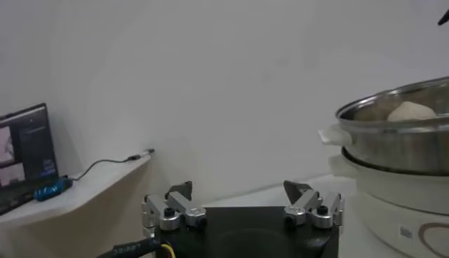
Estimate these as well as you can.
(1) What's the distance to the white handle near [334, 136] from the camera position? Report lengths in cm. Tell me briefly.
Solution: The distance between the lens and the white handle near [334, 136] is 39.4 cm.
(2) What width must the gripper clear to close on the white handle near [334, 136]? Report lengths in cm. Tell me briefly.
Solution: In reality, the white handle near [334, 136] is 5.1 cm wide.
